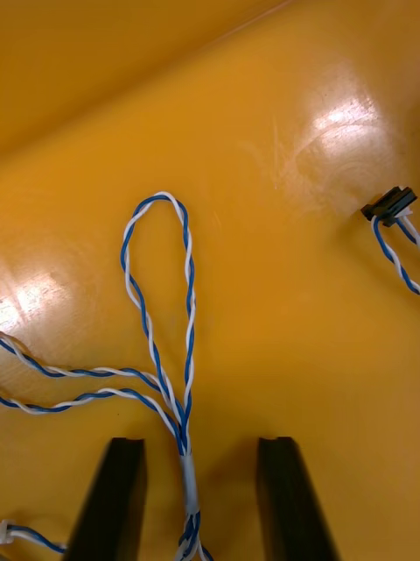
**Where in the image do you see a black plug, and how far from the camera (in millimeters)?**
column 389, row 206, 87 mm

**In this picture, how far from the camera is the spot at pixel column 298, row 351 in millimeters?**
101 mm.

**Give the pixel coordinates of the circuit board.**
I don't see any circuit board in this image.

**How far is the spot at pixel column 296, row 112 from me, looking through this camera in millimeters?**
96 mm.

